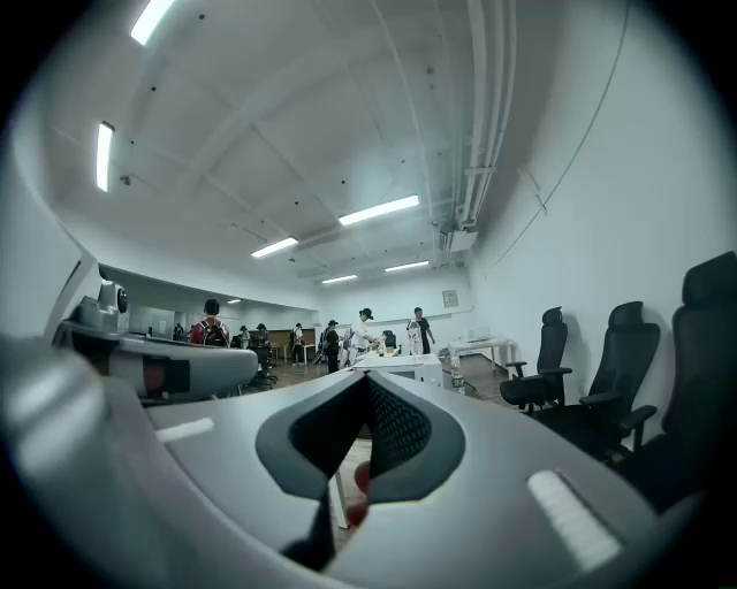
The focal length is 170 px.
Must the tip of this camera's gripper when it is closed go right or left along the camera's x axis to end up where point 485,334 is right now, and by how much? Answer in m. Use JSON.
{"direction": "right", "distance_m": 2.273}

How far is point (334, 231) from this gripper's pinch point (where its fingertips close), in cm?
417.6

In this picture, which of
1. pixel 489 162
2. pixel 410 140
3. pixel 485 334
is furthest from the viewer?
pixel 485 334

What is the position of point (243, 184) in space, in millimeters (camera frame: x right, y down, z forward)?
(-2236, -1874, 2430)

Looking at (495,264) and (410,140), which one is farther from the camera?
(495,264)

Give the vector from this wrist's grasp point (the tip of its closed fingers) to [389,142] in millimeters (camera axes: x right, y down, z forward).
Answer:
(313, -2213, 1982)

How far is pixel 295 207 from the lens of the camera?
325.5 cm

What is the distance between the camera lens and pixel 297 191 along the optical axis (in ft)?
9.406

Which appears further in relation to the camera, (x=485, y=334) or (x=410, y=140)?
(x=485, y=334)

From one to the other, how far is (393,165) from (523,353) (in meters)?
3.700

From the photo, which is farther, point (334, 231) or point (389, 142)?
point (334, 231)

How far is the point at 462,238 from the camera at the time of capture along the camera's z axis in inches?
135.28

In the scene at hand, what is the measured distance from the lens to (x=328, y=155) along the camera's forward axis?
225.2 cm

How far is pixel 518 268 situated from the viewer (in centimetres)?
211.8

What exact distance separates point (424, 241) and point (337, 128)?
356.0 centimetres

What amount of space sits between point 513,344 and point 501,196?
2519mm

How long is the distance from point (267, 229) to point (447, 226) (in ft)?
13.619

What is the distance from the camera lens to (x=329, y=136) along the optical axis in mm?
1939

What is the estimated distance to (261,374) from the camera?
130.09 inches

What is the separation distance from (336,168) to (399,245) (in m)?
2.870

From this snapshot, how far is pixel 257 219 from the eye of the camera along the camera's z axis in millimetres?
3387

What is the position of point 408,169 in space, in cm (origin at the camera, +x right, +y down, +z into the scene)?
(66.9, -204.0, 258.2)

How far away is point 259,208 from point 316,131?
2.059 meters

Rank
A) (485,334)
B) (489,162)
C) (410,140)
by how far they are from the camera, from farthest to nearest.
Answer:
(485,334) → (410,140) → (489,162)

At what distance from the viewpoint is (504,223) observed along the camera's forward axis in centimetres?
225.5

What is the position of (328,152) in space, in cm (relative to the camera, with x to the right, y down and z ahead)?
(-60.6, -207.5, 219.8)

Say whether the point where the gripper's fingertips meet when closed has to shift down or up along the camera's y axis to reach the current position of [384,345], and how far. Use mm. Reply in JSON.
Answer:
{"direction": "down", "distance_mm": 902}
